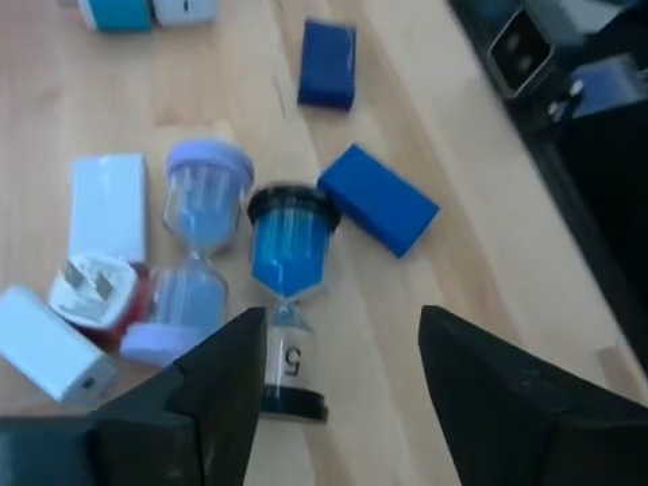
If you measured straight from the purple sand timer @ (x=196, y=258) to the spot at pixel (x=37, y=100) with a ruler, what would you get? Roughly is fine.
0.14 m

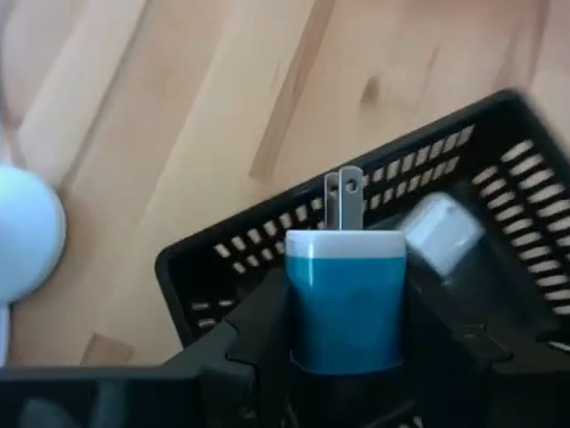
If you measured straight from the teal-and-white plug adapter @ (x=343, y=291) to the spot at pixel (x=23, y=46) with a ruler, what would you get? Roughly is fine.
0.25 m

